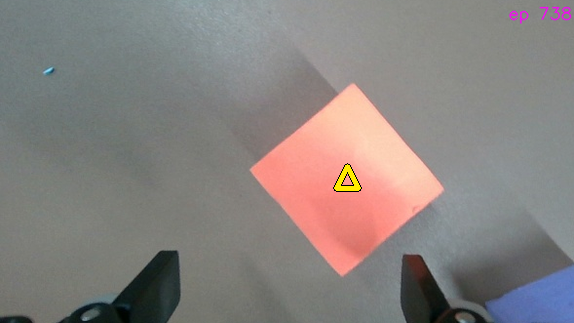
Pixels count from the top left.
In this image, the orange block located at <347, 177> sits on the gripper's right.
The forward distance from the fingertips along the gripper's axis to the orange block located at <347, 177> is 1 cm.
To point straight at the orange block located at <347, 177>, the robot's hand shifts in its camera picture up.
